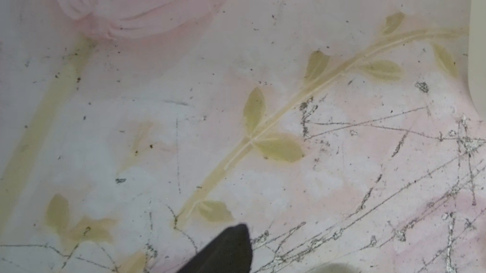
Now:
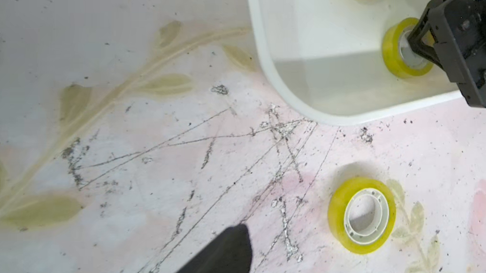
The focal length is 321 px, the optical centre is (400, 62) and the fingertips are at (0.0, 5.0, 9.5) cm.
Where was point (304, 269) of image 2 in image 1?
out of view
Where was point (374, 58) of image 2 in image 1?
out of view
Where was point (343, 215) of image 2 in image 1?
out of view
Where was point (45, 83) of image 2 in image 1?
[301, 44]
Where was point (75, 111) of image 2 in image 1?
[315, 73]
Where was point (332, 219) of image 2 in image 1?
out of view
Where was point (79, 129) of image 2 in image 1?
[314, 89]
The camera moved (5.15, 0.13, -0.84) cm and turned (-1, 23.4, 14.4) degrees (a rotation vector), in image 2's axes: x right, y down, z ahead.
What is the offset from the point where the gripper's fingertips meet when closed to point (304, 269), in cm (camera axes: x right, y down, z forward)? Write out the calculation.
In image 1: out of view, so can't triangulate
Depth ≈ 22.4 cm
Right of the camera ≈ -6.7 cm
Down from the camera ≈ 13.6 cm
From the fingertips = (right, down, depth) - fingertips = (-6.7, 13.6, 22.4) - (0.0, 5.0, 9.5) = (-6.7, 8.6, 12.9) cm
Between the fingers? no
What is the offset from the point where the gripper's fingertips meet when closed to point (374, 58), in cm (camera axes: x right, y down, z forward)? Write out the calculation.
In image 1: out of view, so can't triangulate
Depth ≈ 27.4 cm
Right of the camera = (x - centre x) * depth / focal length = (374 - 400) * 27.4 / 321 = -2.2 cm
Down from the camera = (y - centre y) * depth / focal length = (58 - 62) * 27.4 / 321 = -0.3 cm
From the fingertips = (right, down, depth) - fingertips = (-2.2, -0.3, 27.4) - (0.0, 5.0, 9.5) = (-2.2, -5.3, 17.9) cm
Between the fingers? no
